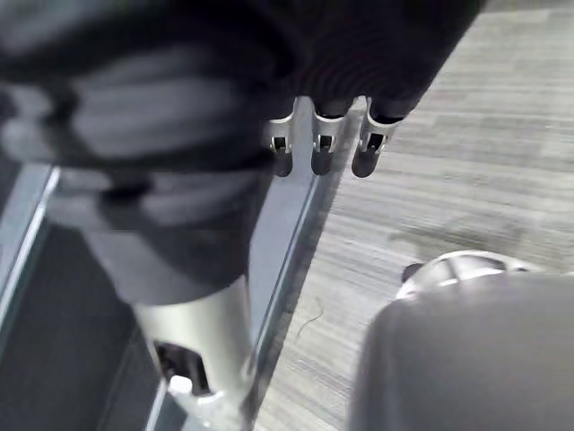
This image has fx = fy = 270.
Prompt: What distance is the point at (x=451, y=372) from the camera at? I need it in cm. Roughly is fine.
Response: 12 cm.

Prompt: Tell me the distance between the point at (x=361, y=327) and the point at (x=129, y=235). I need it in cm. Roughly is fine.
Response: 59 cm.

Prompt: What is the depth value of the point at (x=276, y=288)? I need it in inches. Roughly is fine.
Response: 21 in.

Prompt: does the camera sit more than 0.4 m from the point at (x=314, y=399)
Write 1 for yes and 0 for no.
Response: 1

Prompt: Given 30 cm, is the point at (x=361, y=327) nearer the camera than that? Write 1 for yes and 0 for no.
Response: 0

